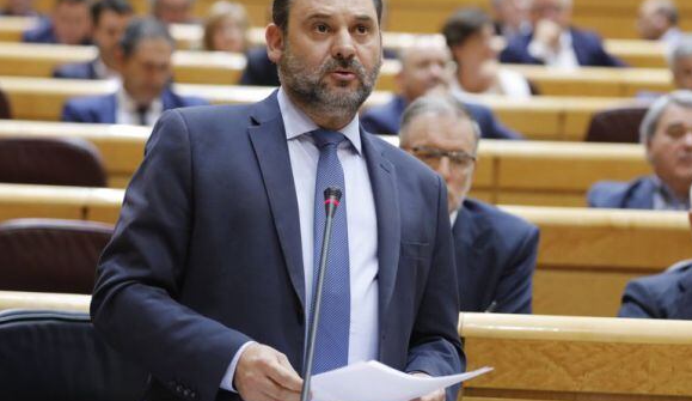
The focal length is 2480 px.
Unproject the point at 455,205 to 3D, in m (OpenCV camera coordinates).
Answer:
(0.24, 0.01, 5.43)

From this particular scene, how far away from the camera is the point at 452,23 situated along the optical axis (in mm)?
9856

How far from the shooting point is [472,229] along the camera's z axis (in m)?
5.45

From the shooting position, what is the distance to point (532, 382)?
391cm

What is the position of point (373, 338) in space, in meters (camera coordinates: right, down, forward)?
(0.03, 0.17, 3.06)

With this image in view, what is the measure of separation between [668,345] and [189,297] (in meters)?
1.13

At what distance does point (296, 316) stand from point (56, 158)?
409cm

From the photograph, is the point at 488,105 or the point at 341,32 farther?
the point at 488,105

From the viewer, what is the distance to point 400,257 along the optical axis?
3133 millimetres

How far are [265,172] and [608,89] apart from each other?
813 cm

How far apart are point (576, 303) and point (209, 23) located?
609cm

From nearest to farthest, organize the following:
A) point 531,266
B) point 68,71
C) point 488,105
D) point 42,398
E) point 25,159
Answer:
1. point 42,398
2. point 531,266
3. point 25,159
4. point 488,105
5. point 68,71

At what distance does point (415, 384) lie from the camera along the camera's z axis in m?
2.73

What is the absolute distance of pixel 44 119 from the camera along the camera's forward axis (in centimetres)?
943

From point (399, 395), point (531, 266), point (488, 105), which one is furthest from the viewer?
point (488, 105)

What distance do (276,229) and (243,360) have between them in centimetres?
27

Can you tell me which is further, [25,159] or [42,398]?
[25,159]

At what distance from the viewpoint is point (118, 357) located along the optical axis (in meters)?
3.58

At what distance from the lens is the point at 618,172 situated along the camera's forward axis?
762 centimetres

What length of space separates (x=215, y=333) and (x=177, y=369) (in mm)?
64

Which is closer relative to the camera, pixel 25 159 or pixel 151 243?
pixel 151 243

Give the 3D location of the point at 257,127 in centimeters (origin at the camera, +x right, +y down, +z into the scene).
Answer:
(-11, -9, 312)

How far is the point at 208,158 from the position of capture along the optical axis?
3002 mm
